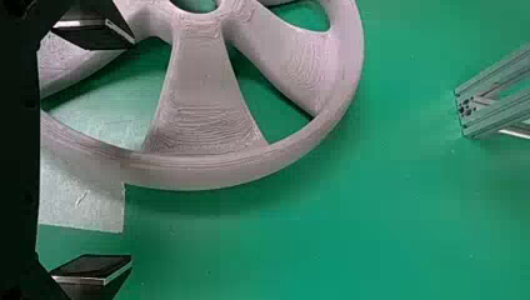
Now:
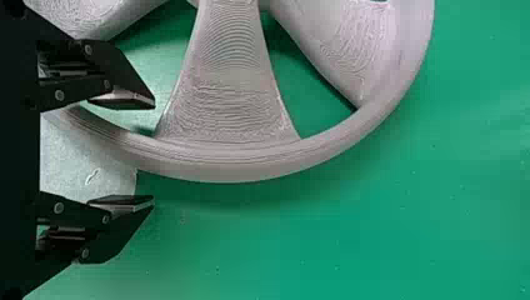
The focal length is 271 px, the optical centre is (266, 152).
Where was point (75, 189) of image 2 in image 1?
[66, 212]
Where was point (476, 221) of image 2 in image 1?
[426, 203]
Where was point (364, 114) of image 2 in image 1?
[321, 119]
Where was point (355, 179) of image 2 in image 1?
[322, 178]
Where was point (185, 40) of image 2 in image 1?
[158, 72]
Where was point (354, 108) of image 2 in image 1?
[311, 117]
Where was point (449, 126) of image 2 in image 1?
[392, 127]
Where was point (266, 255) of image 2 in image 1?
[253, 254]
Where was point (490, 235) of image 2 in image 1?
[438, 213]
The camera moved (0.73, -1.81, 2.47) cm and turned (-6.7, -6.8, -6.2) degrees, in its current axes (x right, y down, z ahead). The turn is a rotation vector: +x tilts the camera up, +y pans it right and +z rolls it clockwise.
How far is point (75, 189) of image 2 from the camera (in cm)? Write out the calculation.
Match in image 1: (66, 212)
Lens distortion: small
Corrected for the turn = (66, 212) rotated by (6.7, 6.8, 6.2) degrees = (111, 158)
Disparity in x = 111 - 75 = 36 px
Pixels from centre = 111 - 266 = -155 px
Depth = (focal length · move right - pixels from centre · move ahead) / disparity = (271 · 0.73 - (-155) · 2.47) / 36 = (197.83 - (-382.85)) / 36 = 580.68 / 36 = 16.1 cm
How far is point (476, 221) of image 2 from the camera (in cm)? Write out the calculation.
Match in image 1: (426, 203)
Lens distortion: small
Corrected for the turn = (426, 203) rotated by (6.7, 6.8, 6.2) degrees = (464, 193)
Disparity in y = 193 - 221 = -28 px
Pixels from centre = 193 - 152 = 41 px
Depth = (focal length · move down - pixels from centre · move ahead) / disparity = (271 · (-1.81) - 41 · 2.47) / (-28) = (-490.51 - 101.27) / (-28) = -591.78 / (-28) = 21.1 cm
